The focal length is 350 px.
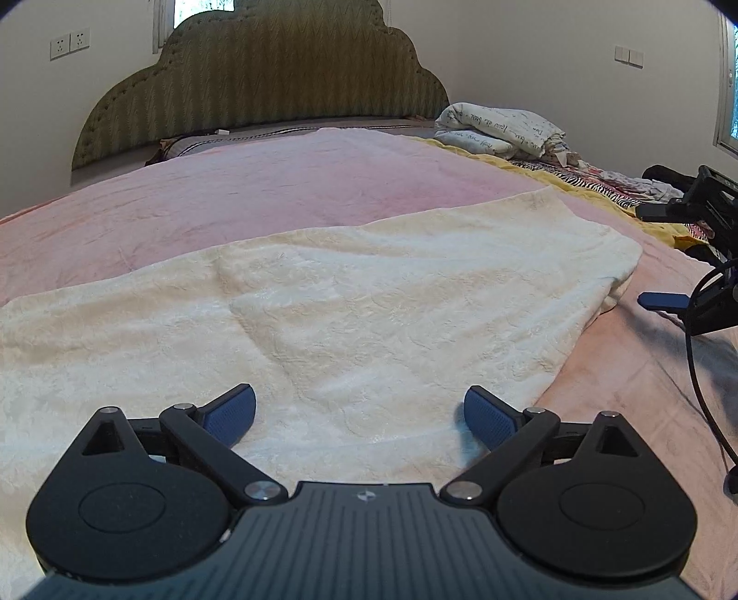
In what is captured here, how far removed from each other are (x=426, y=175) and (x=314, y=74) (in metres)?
1.265

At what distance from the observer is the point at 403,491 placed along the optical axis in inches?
2.43

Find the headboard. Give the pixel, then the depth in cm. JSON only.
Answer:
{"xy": [277, 83], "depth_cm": 120.7}

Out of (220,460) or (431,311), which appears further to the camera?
(431,311)

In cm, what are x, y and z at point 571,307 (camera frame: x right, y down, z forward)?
(13.1, -0.3, 19.3)

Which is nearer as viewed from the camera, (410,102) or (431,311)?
(431,311)

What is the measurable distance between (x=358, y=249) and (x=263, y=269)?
72 millimetres

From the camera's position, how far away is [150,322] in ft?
0.533

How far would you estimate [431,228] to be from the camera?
0.281 m

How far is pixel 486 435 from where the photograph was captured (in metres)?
0.115

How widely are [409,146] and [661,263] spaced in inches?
19.67

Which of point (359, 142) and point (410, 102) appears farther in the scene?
point (410, 102)

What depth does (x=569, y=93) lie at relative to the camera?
1.354 meters

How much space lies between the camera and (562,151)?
0.864m

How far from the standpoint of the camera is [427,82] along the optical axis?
166.0 centimetres

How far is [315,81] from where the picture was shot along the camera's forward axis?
130.3 cm

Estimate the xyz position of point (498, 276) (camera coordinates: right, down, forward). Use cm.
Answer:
(8.9, -2.4, 22.2)

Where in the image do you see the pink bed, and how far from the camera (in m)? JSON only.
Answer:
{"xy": [277, 185], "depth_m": 0.371}

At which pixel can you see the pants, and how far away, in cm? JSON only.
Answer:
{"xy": [351, 296], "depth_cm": 19.8}

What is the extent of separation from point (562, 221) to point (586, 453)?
13.56 inches
